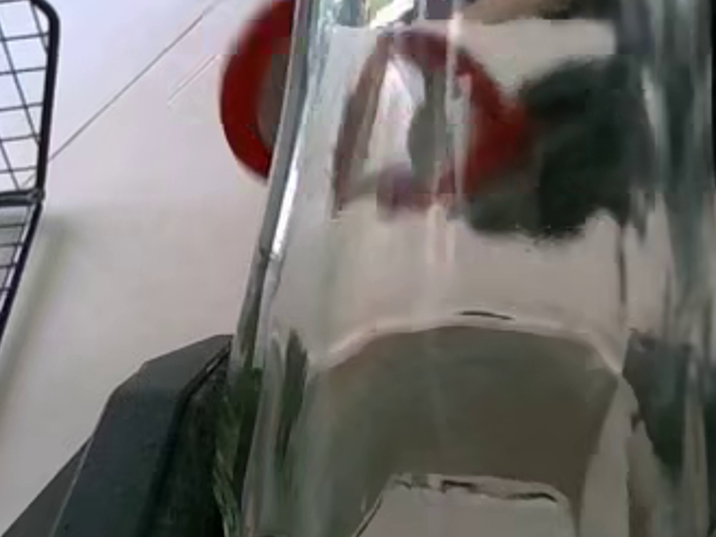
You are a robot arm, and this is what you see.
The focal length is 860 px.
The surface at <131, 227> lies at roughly 311 millimeters from the camera.
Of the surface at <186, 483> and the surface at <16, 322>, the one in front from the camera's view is the surface at <186, 483>.
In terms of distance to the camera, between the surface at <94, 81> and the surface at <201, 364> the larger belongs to the surface at <94, 81>.
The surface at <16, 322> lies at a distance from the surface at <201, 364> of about 213 millimeters.
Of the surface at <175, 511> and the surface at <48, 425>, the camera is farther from the surface at <48, 425>.
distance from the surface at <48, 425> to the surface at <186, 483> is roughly 177 millimeters
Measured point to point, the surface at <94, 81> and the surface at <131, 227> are 134 millimeters apart.
